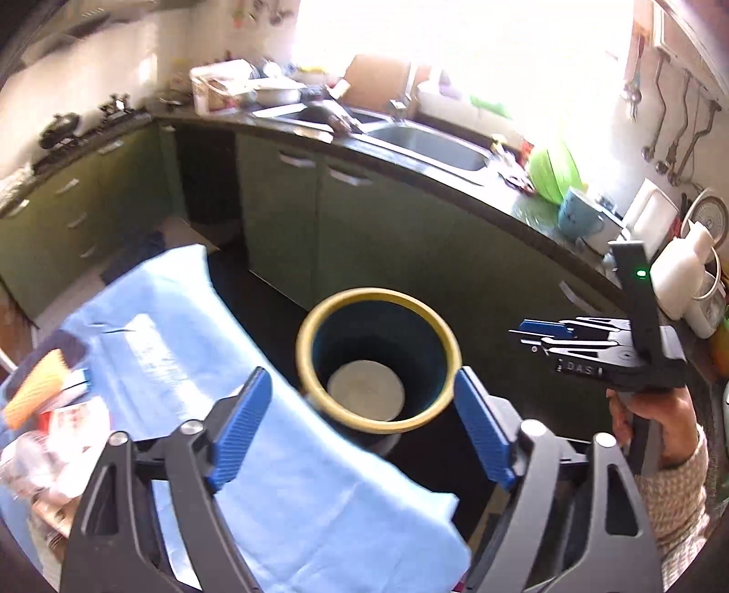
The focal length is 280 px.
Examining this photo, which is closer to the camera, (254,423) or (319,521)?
(254,423)

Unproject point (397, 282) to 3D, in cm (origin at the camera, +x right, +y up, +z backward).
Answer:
(9.8, 4.7, -76.1)

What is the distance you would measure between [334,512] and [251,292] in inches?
44.80

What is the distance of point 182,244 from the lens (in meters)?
1.402

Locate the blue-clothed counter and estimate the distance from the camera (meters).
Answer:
(192, 329), 0.300 meters

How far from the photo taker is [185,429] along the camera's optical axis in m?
0.066

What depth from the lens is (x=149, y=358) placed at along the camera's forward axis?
0.262m

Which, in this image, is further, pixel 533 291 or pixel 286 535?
pixel 533 291

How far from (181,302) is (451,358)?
38.9cm

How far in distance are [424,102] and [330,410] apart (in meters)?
1.086

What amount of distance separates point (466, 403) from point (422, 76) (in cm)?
117.7

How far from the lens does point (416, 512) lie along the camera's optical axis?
207 mm

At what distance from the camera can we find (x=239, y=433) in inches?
3.04

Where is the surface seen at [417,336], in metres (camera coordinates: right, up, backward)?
(0.093, -0.062, -0.466)

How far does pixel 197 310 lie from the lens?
1.042ft

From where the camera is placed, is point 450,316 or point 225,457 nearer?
point 225,457

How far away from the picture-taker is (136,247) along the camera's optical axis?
1345mm

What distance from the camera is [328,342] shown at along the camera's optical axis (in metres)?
0.448
